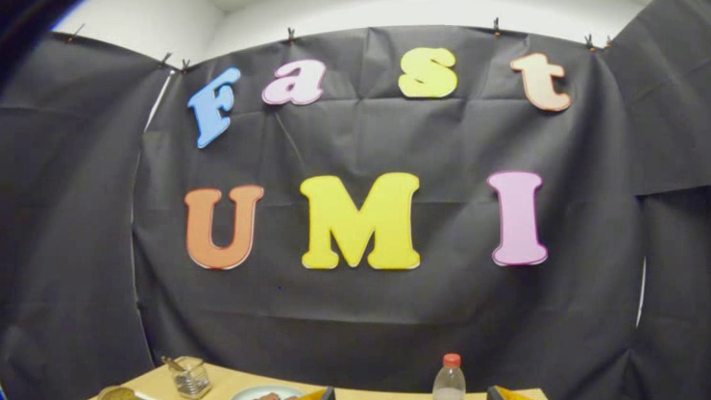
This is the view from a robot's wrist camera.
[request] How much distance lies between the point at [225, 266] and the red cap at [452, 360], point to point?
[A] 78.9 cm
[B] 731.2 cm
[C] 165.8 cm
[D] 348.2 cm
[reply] [A] 78.9 cm
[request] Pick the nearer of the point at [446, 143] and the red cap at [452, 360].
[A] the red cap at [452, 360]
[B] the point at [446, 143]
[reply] [A] the red cap at [452, 360]
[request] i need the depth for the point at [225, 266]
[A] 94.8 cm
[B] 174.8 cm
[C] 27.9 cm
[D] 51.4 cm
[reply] [A] 94.8 cm
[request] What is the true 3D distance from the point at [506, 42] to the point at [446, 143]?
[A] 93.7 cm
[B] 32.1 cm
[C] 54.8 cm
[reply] [C] 54.8 cm
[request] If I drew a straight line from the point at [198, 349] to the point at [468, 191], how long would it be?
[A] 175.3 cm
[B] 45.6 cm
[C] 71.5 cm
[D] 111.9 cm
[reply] [D] 111.9 cm
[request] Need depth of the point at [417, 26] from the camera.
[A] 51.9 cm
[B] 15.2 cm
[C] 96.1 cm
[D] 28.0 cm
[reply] [C] 96.1 cm
